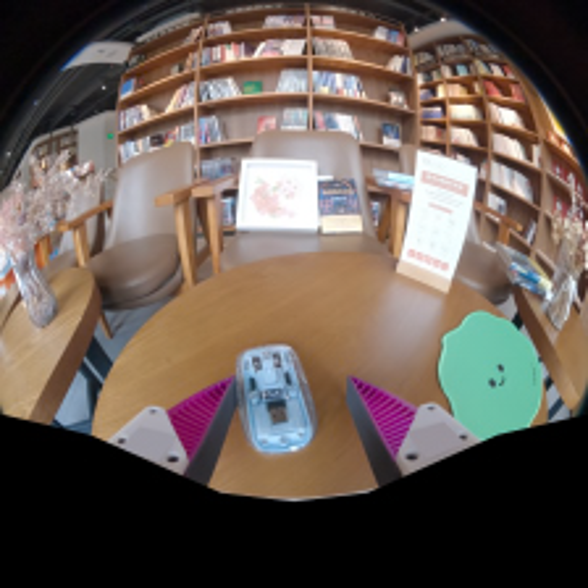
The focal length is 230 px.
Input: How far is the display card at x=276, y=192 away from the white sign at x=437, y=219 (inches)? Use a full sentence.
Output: The distance of the display card at x=276, y=192 from the white sign at x=437, y=219 is about 24.7 inches.
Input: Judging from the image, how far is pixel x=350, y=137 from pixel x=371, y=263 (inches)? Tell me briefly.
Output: The estimated distance from pixel x=371, y=263 to pixel x=350, y=137 is 28.3 inches.
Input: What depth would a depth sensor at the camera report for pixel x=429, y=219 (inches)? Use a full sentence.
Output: By my estimate, pixel x=429, y=219 is 12.4 inches from the camera.
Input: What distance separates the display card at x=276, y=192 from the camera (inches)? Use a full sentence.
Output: The display card at x=276, y=192 lies at roughly 31.4 inches from the camera.
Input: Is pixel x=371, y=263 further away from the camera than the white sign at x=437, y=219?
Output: yes
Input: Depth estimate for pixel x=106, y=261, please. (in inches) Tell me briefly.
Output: Looking through the camera, pixel x=106, y=261 is about 25.6 inches away.
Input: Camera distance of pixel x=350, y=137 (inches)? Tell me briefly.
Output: In camera coordinates, pixel x=350, y=137 has a depth of 31.0 inches.
